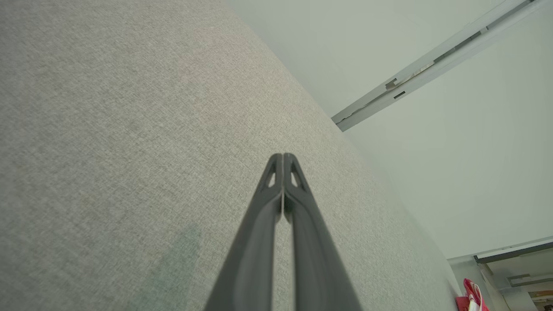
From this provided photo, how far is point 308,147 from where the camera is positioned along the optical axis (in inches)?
11.85

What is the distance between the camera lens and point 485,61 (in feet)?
1.830

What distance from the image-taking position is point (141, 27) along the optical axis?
20.0 cm

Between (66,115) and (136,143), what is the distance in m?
0.042

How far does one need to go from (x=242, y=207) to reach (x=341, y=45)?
598 mm

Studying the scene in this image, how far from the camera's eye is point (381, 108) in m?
0.698

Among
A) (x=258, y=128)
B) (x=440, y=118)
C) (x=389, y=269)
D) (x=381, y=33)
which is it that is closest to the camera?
(x=258, y=128)

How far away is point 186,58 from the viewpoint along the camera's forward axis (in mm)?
220

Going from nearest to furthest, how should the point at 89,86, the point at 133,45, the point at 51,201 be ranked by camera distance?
1. the point at 51,201
2. the point at 89,86
3. the point at 133,45

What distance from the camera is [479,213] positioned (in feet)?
2.802

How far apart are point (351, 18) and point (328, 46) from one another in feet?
0.293

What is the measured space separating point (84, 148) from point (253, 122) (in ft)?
0.505

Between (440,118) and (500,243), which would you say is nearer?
(440,118)

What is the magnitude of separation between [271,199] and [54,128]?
0.141 m

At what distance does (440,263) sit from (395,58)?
56.0 cm

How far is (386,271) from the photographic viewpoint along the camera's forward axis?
11.30 inches

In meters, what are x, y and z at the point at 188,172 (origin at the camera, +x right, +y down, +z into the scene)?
(-0.070, 0.020, 0.162)

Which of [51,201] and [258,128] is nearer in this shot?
[51,201]

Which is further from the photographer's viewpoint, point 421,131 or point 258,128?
point 421,131

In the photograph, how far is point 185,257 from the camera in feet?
0.448

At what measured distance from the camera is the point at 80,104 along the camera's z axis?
133 millimetres

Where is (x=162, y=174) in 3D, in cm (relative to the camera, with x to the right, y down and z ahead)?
(-8.2, 2.0, 14.9)

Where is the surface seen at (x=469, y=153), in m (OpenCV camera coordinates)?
(0.672, 0.024, 0.719)
